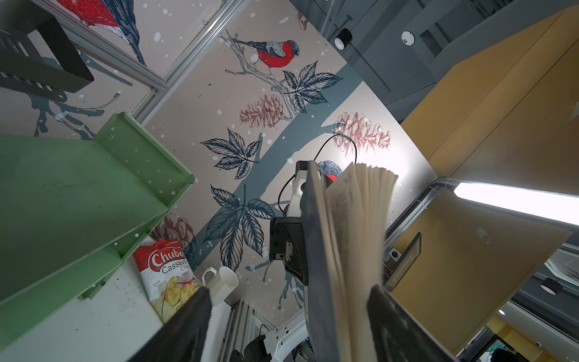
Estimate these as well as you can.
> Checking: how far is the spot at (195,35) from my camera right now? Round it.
I'd say 71 cm.
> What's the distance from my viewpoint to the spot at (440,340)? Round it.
The spot at (440,340) sits about 100 cm away.
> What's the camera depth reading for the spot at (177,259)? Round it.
It's roughly 66 cm from the lens.
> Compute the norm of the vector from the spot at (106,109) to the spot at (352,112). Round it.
I get 82 cm.
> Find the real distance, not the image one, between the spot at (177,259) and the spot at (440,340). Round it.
About 127 cm.
